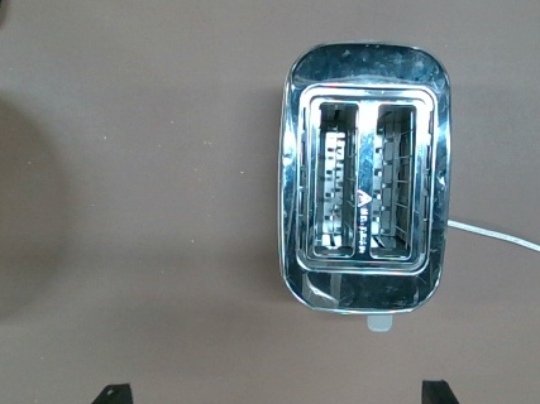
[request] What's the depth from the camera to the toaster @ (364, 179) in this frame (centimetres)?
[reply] 44.1 cm
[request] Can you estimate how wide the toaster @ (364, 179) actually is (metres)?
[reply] 0.154 m
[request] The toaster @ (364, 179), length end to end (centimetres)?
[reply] 24.3 cm
